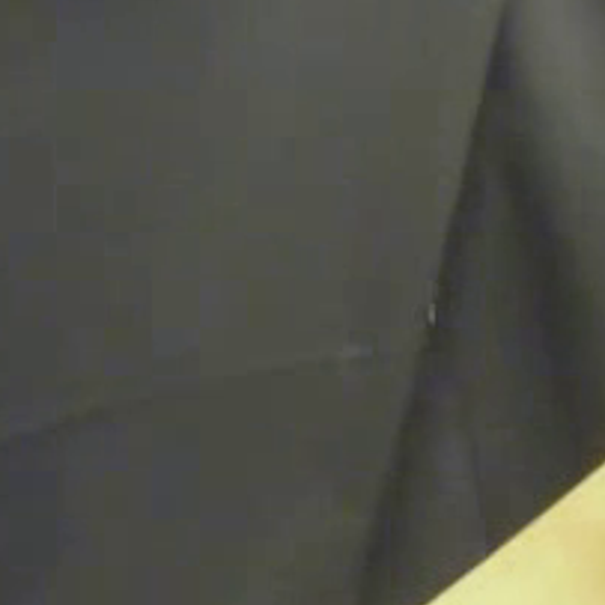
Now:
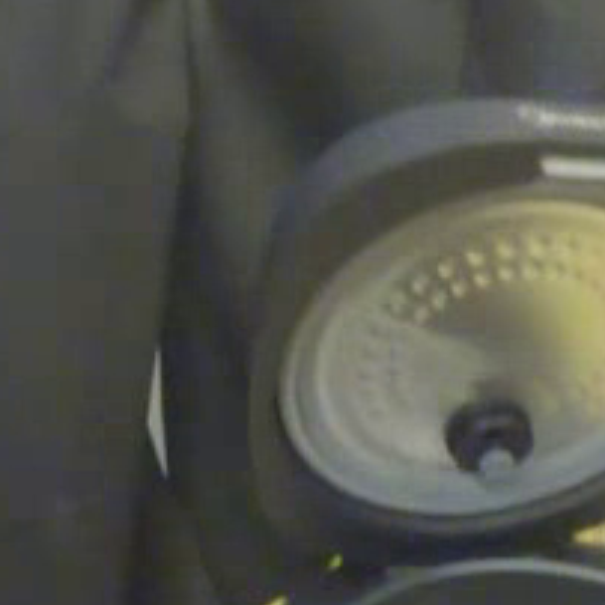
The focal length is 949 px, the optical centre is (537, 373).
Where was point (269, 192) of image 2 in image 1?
[586, 43]
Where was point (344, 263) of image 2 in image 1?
out of view
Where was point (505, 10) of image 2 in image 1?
out of view
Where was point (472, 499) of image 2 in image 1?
out of view
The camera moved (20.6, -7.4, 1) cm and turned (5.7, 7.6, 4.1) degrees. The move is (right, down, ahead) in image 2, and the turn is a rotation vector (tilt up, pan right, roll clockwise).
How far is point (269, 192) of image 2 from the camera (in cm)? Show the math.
In image 1: (586, 43)
Lens distortion: too large to triangulate
Depth ~ 108.5 cm
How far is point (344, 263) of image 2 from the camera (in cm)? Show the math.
In image 1: out of view, so can't triangulate
Depth ~ 40.6 cm
